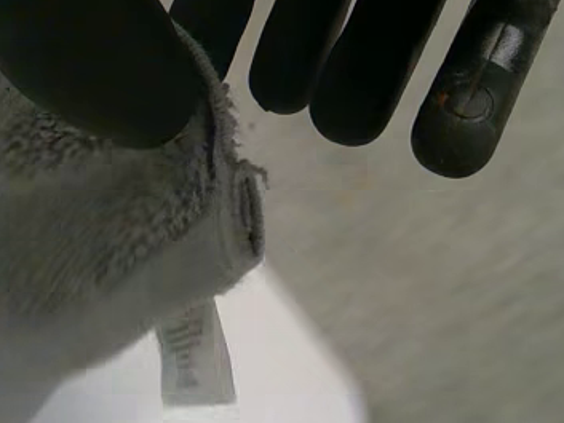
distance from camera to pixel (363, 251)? 71.1 centimetres
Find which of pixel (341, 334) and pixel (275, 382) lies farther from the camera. pixel (341, 334)
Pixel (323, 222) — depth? 71.6 centimetres
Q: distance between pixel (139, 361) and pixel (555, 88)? 45.7 centimetres
